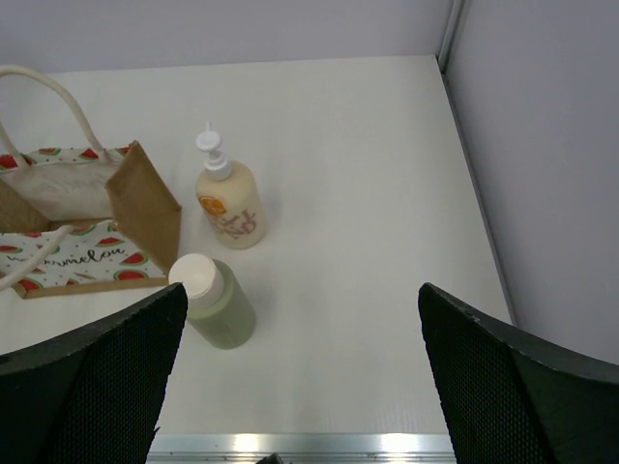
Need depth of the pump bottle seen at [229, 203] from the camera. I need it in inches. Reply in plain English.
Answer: By my estimate, the pump bottle seen at [229, 203] is 18.4 inches from the camera.
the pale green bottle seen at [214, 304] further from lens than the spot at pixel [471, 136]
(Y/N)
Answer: N
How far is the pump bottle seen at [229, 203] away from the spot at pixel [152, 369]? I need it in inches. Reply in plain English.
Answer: Measured in 3D, the distance from the pump bottle seen at [229, 203] to the spot at pixel [152, 369] is 14.4 inches.
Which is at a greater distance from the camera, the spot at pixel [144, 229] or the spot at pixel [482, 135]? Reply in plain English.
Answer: From the camera's viewpoint, the farther of the spot at pixel [144, 229] and the spot at pixel [482, 135] is the spot at pixel [482, 135].
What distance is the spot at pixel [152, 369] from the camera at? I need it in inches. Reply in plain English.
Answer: From the viewpoint of this photo, the spot at pixel [152, 369] is 4.5 inches away.
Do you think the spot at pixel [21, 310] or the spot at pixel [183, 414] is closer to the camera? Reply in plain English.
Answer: When the spot at pixel [21, 310] and the spot at pixel [183, 414] are compared by distance to the camera, the closer is the spot at pixel [183, 414].
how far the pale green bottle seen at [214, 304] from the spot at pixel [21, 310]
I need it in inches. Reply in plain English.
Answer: Between the pale green bottle seen at [214, 304] and the spot at pixel [21, 310], the distance is 13.5 inches.
